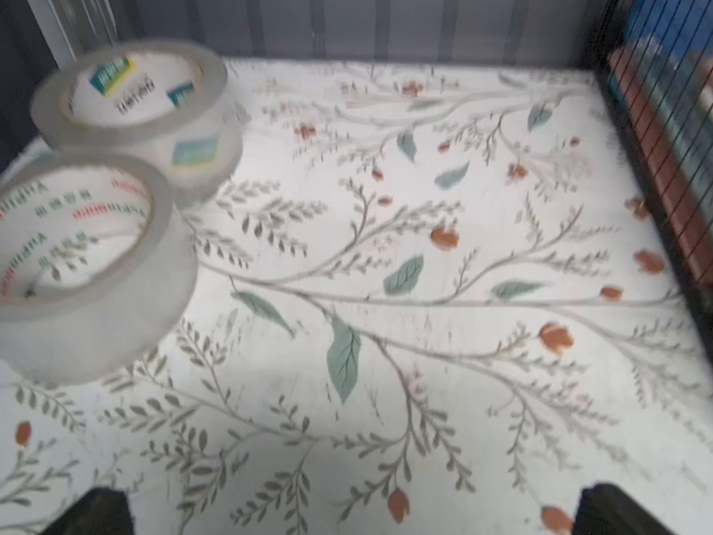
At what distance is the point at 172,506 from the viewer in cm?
18.0

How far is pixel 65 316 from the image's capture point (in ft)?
0.588

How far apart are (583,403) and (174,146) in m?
0.234

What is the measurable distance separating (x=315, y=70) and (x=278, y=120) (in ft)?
0.228

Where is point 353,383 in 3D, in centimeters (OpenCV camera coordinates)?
(-0.1, 4.7, 21.0)

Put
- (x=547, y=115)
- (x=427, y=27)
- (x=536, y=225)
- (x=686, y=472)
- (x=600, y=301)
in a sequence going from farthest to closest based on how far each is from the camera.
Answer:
(x=427, y=27) → (x=547, y=115) → (x=536, y=225) → (x=600, y=301) → (x=686, y=472)

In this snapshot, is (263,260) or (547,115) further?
(547,115)

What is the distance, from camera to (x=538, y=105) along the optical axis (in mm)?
340

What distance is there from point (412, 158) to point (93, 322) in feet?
0.665

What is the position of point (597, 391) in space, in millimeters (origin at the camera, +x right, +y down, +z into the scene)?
(103, 49, 207)

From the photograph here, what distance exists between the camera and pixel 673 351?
8.62 inches

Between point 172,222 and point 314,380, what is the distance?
9.2 cm

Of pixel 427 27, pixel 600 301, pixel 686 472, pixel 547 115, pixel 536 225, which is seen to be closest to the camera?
pixel 686 472

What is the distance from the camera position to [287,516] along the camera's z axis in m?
0.178

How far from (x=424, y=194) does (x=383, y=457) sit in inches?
5.79

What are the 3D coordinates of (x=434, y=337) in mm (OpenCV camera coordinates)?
(36, 30, 224)

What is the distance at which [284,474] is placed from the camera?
7.37 inches

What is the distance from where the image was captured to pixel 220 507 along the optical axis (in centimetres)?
18.0

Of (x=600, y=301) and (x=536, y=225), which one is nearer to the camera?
(x=600, y=301)

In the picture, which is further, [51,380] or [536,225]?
[536,225]

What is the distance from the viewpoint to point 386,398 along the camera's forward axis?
0.206 meters

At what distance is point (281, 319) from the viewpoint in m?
0.230
